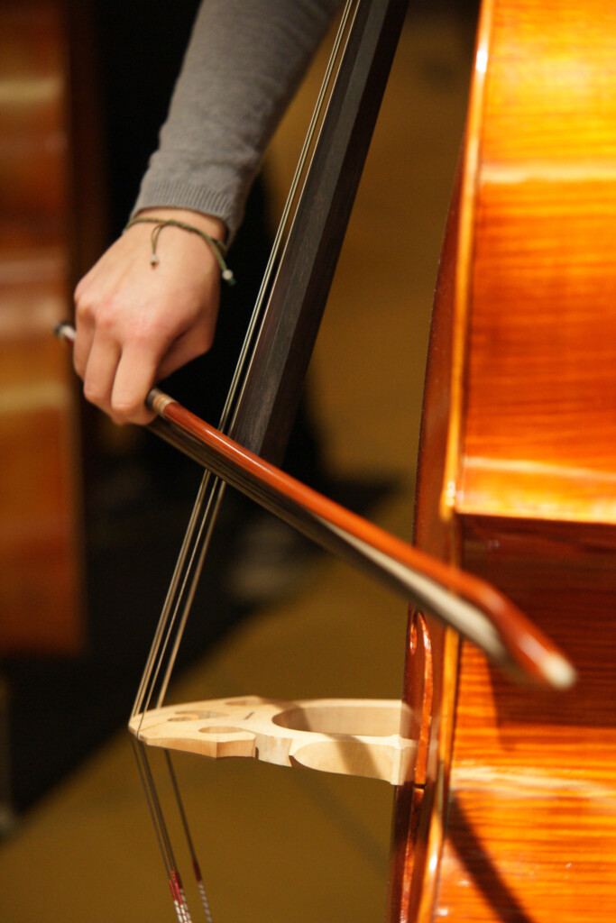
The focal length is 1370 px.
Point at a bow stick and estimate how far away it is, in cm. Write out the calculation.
Pixel: (367, 545)
Edge pixels: (56, 332), (574, 679)
Apparent span = sqrt((574 - 56)^2 + (679 - 332)^2) = 623 px
True span: about 37.0 cm
Depth = focal length * true span / apparent span = 1370 * 37.0 / 623 = 81.4 cm
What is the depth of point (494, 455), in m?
0.93
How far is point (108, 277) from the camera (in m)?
1.20
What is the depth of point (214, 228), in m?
1.24
